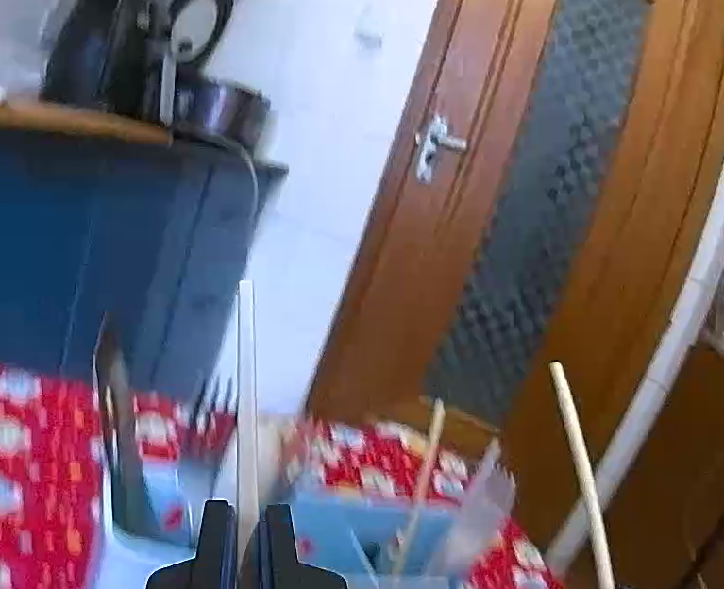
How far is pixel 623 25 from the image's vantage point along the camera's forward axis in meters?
1.369

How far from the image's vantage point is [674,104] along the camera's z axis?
1.374 m

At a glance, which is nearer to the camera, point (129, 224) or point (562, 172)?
point (129, 224)

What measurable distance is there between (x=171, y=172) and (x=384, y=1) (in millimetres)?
848

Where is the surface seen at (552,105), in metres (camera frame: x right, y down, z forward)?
(0.515, -0.502, 1.433)

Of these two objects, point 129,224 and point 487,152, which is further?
point 487,152

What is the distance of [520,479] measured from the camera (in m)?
1.580

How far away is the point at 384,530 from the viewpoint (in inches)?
11.16

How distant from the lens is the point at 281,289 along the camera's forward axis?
1645mm

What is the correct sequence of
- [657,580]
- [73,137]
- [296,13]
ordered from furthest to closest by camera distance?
[296,13]
[657,580]
[73,137]

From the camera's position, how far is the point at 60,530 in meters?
0.296

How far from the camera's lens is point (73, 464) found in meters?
0.363

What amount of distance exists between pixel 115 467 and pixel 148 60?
1114 mm

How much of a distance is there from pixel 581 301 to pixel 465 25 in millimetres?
784

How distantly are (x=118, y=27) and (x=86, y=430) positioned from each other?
3.034 feet

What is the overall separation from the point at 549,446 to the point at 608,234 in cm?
60.2

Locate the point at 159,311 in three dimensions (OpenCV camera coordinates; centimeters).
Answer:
(-43.8, 3.2, 121.2)

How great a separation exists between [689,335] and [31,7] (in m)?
1.814

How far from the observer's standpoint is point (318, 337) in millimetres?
1643

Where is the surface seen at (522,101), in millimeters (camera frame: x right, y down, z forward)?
(432, -507, 1437)

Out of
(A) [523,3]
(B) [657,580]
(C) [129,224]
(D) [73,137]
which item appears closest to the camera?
(D) [73,137]

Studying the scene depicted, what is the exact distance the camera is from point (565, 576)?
4.732 feet

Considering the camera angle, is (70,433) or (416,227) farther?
(416,227)
